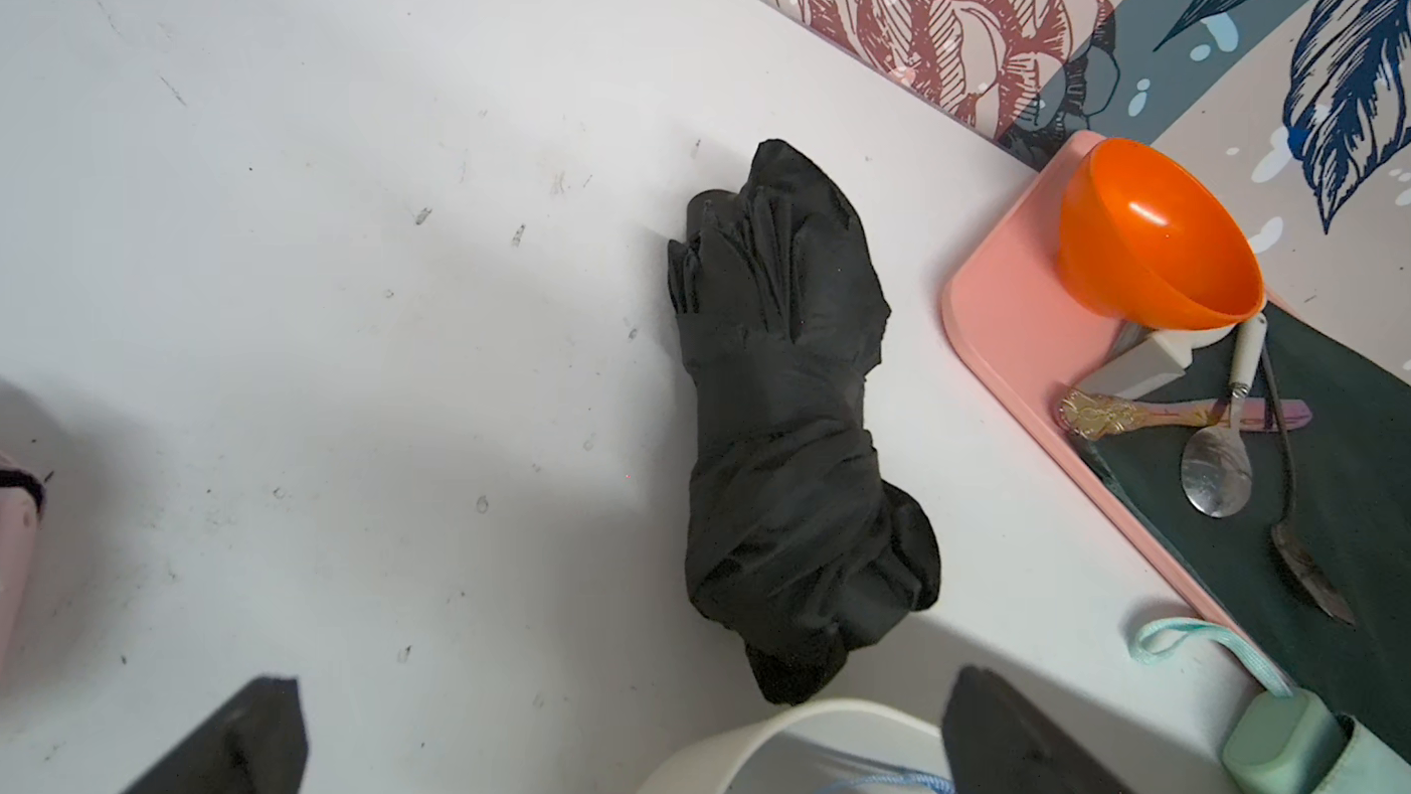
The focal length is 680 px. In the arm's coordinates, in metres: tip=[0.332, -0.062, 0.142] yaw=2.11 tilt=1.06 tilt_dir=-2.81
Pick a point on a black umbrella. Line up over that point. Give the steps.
Black umbrella: at (810, 542)
Going straight down, the gripper lands at: (469, 735)
Offset right in the picture ~ 0.088 m
Offset up in the picture ~ 0.046 m
Picture right, in the arm's axes = (cos(yaw), sin(yaw)) = (cos(2.11), sin(2.11)) = (-0.513, 0.858)
Picture up, in the arm's axes = (-sin(yaw), cos(yaw)) = (-0.858, -0.513)
Move = offset right * picture right + offset up * picture up = 0.088 * (-0.513, 0.858) + 0.046 * (-0.858, -0.513) = (-0.085, 0.052) m
Goal = tip + move = (0.332, -0.062) + (-0.085, 0.052) = (0.247, -0.010) m
Distance to move = sqrt((-0.085)**2 + 0.052**2) = 0.100 m
Lined up before the move (within 0.02 m)? 0.100 >= 0.02, so no
